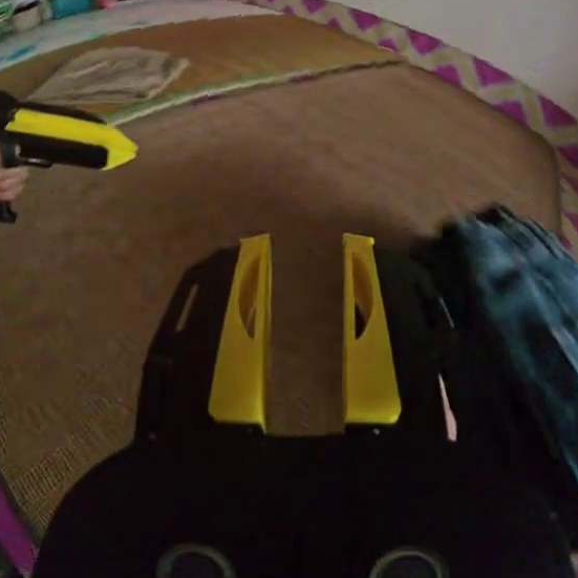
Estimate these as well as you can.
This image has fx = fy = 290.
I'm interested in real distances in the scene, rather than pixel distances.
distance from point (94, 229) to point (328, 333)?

Around 364 millimetres

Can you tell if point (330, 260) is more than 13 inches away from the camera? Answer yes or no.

Yes

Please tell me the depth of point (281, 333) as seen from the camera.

Around 357 millimetres

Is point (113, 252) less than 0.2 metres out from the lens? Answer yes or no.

No

